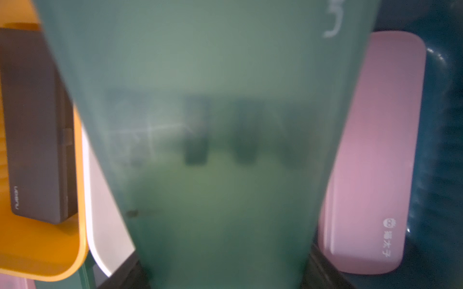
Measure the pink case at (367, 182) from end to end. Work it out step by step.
True span: about 21.6 cm
Edge pixels: (356, 273), (386, 31)
Apparent span = sqrt((386 - 356)^2 + (273 - 31)^2) = 244 px
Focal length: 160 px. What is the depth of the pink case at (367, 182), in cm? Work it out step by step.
Depth = focal length * true span / apparent span = 160 * 21.6 / 244 = 14.2 cm
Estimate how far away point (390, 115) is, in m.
0.146
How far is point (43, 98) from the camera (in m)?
0.170
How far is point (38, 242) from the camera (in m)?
0.175
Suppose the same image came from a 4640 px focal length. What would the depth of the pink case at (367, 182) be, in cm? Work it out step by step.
Depth = focal length * true span / apparent span = 4640 * 21.6 / 244 = 410.8 cm
